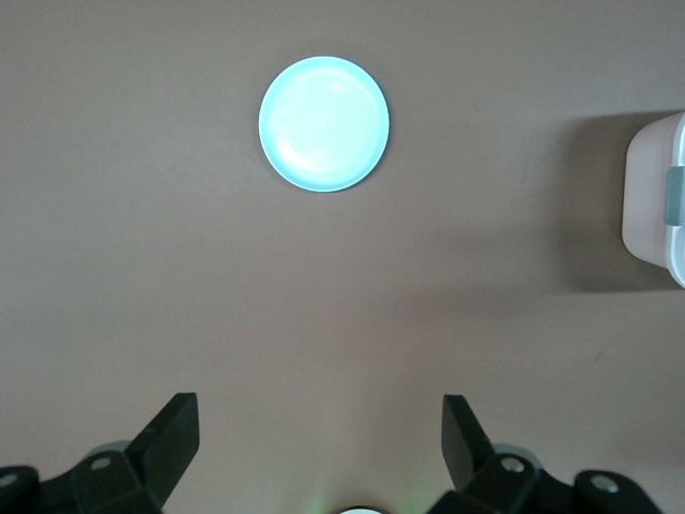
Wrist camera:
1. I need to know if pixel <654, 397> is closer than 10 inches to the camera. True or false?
False.
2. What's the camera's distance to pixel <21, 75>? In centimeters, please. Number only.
61.3
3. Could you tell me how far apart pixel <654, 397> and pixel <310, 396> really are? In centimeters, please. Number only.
54.5
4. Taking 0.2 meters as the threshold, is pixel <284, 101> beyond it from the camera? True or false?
True.
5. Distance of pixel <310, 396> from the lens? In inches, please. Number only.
26.6
